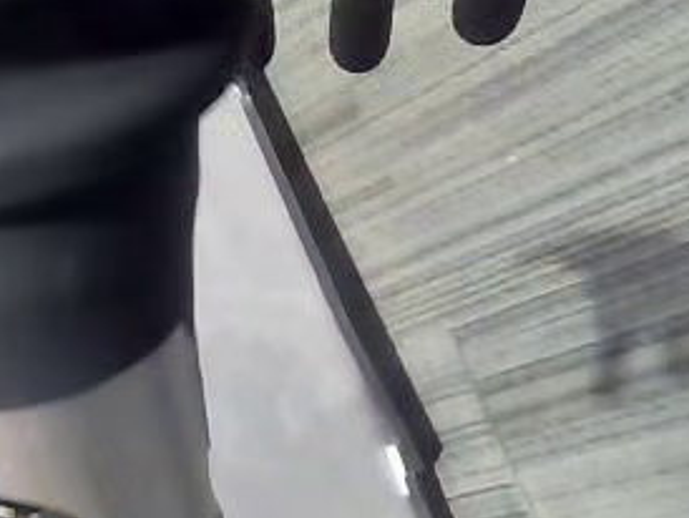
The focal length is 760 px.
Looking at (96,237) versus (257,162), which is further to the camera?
(257,162)

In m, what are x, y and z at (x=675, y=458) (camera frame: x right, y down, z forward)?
(0.242, 0.148, 0.608)

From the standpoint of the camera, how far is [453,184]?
25.60 inches

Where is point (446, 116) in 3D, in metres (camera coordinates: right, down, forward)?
(0.082, -0.119, 0.645)

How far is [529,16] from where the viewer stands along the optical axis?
611 mm

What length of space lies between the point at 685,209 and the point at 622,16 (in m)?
0.148

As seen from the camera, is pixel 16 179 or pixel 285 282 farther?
pixel 285 282

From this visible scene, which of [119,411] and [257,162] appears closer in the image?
[119,411]

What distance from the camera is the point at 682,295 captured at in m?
0.593

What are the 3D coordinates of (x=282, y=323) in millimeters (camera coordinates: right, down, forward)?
(-48, 49, 586)

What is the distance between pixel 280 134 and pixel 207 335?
10.48 inches

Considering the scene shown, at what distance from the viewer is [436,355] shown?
0.674 meters

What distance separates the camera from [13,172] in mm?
46

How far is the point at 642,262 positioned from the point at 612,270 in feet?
0.069

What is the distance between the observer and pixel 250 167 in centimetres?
64.1

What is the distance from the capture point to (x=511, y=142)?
628mm

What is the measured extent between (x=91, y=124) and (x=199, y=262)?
1.576 feet

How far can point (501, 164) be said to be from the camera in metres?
0.633

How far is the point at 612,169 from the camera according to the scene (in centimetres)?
60.0

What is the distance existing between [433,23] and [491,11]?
18.90 inches

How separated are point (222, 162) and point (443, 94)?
0.632ft
